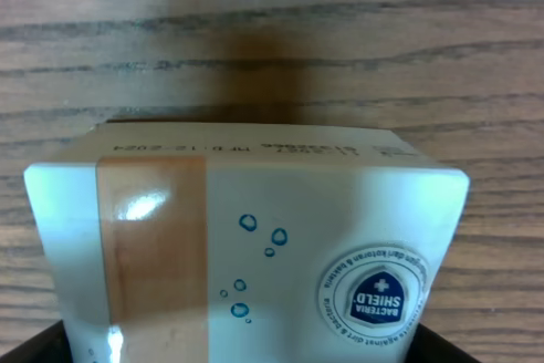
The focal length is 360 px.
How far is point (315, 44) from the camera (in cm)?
8.7
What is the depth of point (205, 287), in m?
0.07
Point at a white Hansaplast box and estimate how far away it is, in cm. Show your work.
Pixel: (248, 238)
Opposite edges: (49, 260), (441, 260)
Size in pixels = 441 - 49 = 392 px
Physical size ≈ 7.3 cm
Depth = focal length × physical size / size in pixels = 360 × 7.3 / 392 = 6.7 cm
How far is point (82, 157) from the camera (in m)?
0.06
